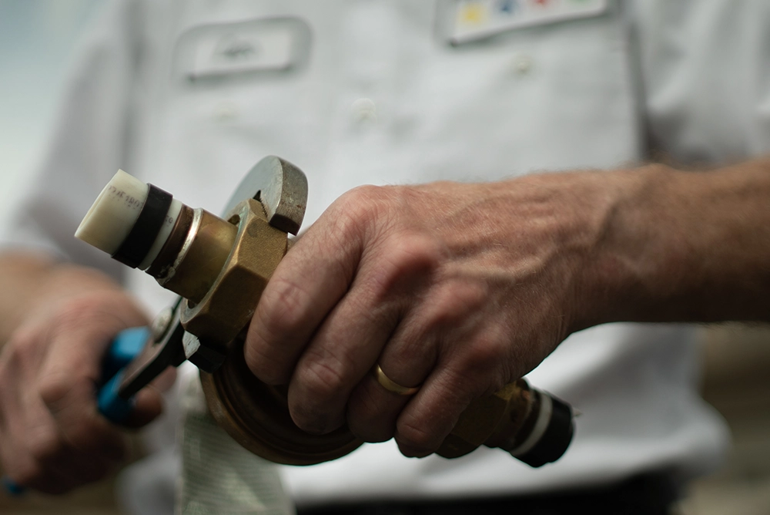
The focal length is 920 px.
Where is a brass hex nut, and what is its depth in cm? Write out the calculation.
Position in the image: (239, 277)
Opposite edges: (206, 341), (263, 210)
Apparent size = √((263 - 206)² + (341 - 210)²) = 143 px
True size ≈ 3.9 cm
Depth = focal length × true size / apparent size = 920 × 3.9 / 143 = 25.1 cm
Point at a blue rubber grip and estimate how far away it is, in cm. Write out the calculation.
Position in the image: (115, 372)
Opposite edges: (107, 419), (131, 328)
Apparent size = √((131 - 107)² + (419 - 328)²) = 94 px
True size ≈ 3.7 cm
Depth = focal length × true size / apparent size = 920 × 3.7 / 94 = 36.2 cm
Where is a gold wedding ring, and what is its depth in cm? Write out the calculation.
Position in the image: (391, 383)
Opposite edges: (372, 371), (413, 394)
Apparent size = √((413 - 372)² + (394 - 371)²) = 47 px
True size ≈ 1.3 cm
Depth = focal length × true size / apparent size = 920 × 1.3 / 47 = 25.4 cm
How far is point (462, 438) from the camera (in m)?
0.27
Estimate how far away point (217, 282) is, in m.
0.25
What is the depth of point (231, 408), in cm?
27.0
